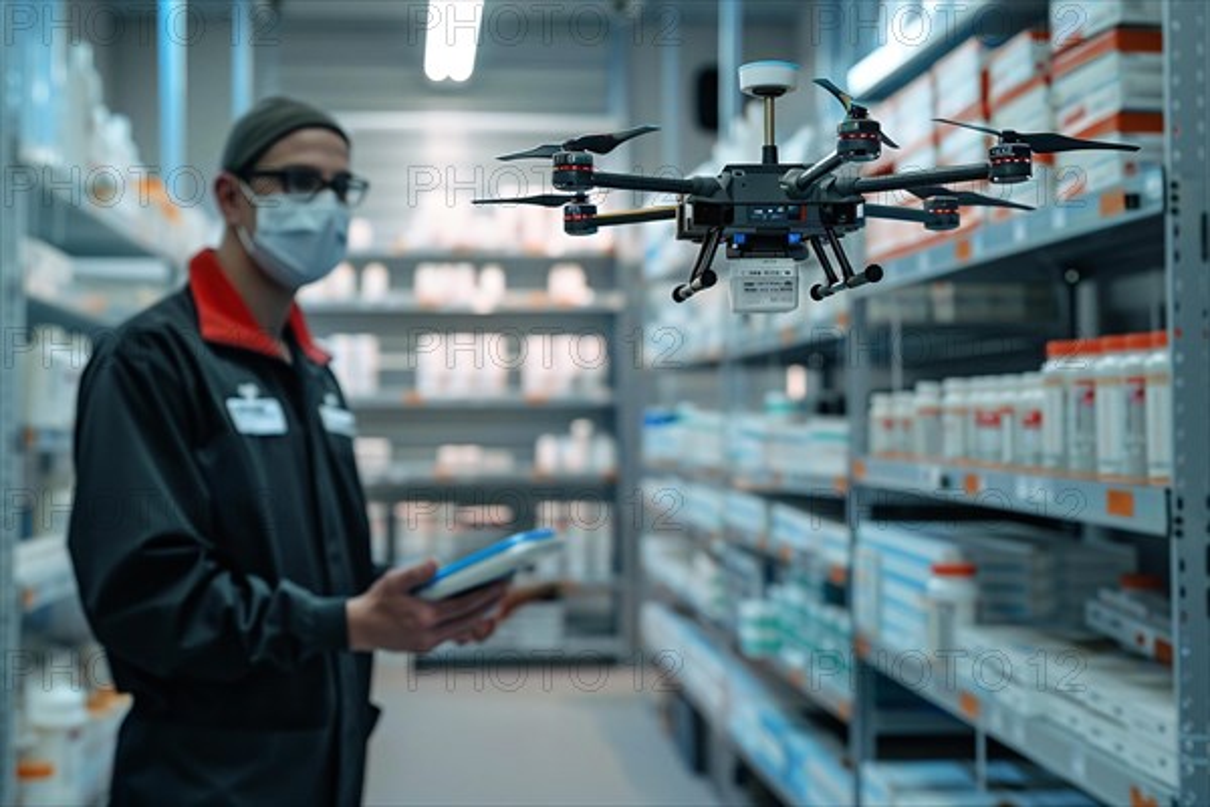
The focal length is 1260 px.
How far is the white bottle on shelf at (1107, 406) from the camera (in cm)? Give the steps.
Endpoints: (1108, 336), (1110, 476)
True size ≈ 20.5 cm
Apparent size = √((1110 − 1108)² + (476 − 336)²) = 140 px
Distance from the camera = focal length × true size / apparent size = 1260 × 20.5 / 140 = 184.5 cm
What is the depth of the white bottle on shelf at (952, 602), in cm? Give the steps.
Endpoints: (943, 561), (943, 654)
True size ≈ 18.6 cm
Apparent size = 654 − 561 = 93 px
Distance from the camera = focal length × true size / apparent size = 1260 × 18.6 / 93 = 252.0 cm
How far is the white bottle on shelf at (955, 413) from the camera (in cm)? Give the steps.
Endpoints: (955, 378), (955, 460)
True size ≈ 16.2 cm
Apparent size = 460 − 378 = 82 px
Distance from the camera = focal length × true size / apparent size = 1260 × 16.2 / 82 = 248.9 cm
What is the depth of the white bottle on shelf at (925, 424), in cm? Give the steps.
Endpoints: (927, 381), (927, 458)
True size ≈ 16.3 cm
Apparent size = 458 − 381 = 77 px
Distance from the camera = focal length × true size / apparent size = 1260 × 16.3 / 77 = 266.7 cm
